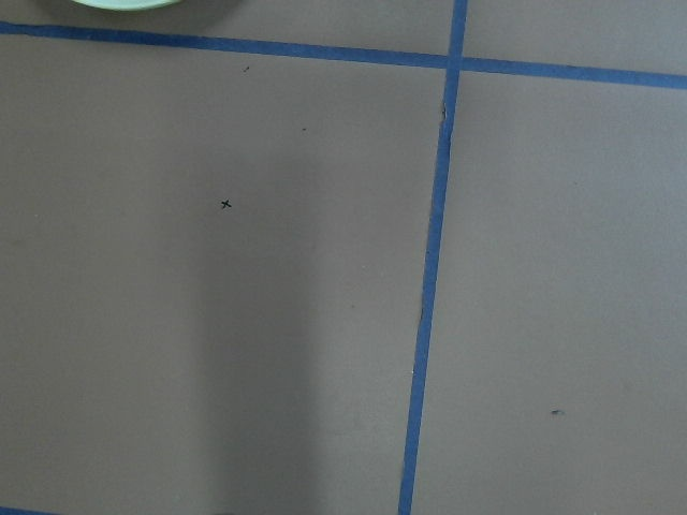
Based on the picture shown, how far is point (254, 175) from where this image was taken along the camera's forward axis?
0.390 m

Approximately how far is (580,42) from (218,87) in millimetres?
278

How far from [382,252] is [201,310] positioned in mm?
152

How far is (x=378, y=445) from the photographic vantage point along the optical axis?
0.395 metres

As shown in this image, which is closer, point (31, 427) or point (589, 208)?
point (589, 208)

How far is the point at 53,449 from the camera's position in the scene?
1.338 ft

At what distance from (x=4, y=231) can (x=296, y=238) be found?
0.782 ft

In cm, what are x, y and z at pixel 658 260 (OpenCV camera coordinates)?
(23.9, 0.3, 37.7)

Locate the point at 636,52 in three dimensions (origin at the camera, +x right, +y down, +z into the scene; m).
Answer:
(0.218, -0.153, 0.371)

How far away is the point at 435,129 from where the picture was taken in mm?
381

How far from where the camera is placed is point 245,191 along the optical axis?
0.391 m

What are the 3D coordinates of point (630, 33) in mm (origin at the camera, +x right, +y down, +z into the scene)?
(214, -167, 370)

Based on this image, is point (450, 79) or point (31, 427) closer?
point (450, 79)

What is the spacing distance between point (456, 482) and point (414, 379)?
8.9cm

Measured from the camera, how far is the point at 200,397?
15.76 inches

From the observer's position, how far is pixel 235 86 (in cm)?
38.7

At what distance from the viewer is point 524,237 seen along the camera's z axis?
1.252 feet

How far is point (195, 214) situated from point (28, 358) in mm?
184

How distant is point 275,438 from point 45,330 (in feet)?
0.677

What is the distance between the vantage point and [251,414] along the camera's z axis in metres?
0.399
